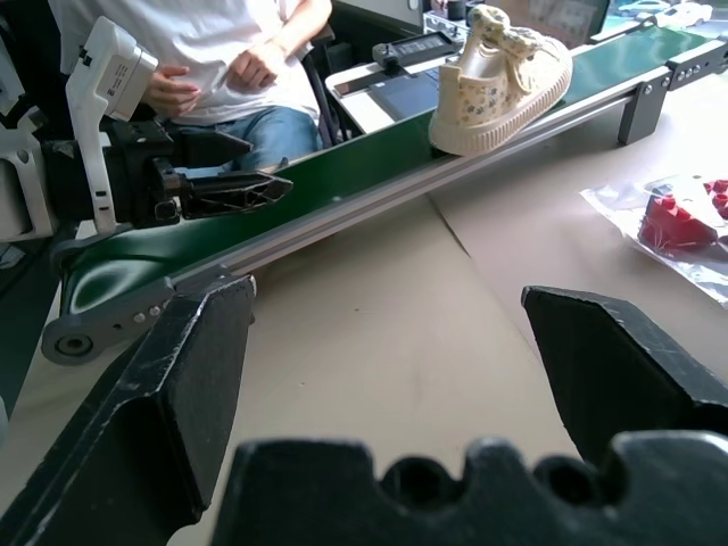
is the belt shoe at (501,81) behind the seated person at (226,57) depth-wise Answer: No.
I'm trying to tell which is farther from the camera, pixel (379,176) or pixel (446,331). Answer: pixel (379,176)
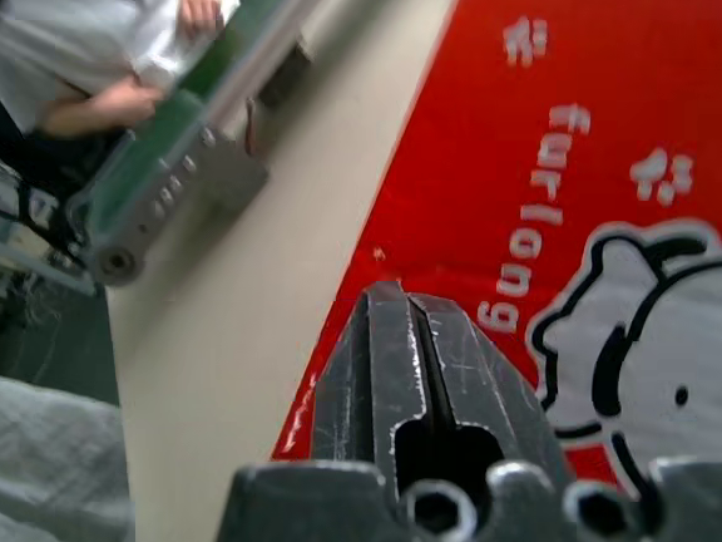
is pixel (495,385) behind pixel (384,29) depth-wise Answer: No.
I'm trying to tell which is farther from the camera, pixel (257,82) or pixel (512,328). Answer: pixel (257,82)
